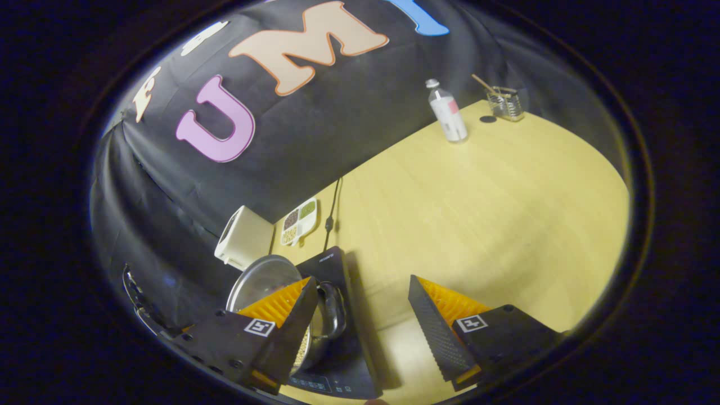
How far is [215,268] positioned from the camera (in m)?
0.558

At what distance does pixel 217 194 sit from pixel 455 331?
0.757 meters

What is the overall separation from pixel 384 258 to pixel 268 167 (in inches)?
18.19

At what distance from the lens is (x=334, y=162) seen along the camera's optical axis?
0.554 m

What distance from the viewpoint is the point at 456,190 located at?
0.307 m

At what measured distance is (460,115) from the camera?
0.324 m

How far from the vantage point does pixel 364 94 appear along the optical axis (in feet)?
1.339

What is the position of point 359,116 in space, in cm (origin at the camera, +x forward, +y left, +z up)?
(45.7, 0.4, 29.2)

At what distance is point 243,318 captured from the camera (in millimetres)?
65

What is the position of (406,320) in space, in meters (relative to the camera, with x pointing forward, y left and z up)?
(0.206, -0.066, -0.185)

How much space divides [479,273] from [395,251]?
0.151 metres

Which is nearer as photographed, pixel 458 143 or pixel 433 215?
pixel 433 215

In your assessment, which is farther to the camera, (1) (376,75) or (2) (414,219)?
(1) (376,75)

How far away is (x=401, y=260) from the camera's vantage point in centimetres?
28.4

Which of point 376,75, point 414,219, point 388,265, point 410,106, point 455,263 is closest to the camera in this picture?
point 455,263

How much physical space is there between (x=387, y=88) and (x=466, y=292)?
557mm

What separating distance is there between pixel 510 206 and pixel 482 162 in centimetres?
13.8

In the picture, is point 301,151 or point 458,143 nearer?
point 458,143

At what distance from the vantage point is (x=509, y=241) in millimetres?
189

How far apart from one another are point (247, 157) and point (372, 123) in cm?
40.1

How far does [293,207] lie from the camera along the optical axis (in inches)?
25.48

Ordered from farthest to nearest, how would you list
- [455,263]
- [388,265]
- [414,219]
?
[414,219], [388,265], [455,263]

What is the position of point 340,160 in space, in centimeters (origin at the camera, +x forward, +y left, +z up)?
(55.4, 6.5, 16.7)
